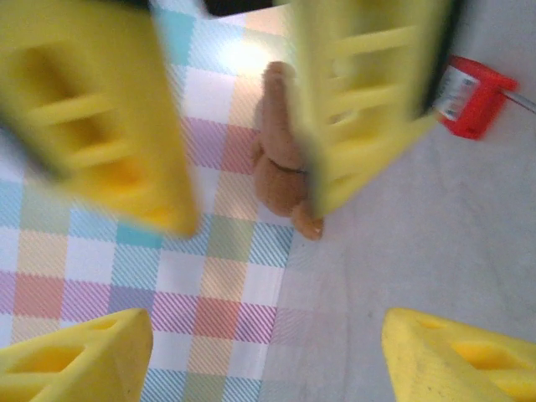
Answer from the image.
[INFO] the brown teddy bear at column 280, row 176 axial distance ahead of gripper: 40.0 cm
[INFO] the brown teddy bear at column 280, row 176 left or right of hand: right
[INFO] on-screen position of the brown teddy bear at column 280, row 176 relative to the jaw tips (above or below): above
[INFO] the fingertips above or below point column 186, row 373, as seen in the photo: above
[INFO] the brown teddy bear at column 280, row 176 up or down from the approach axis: down
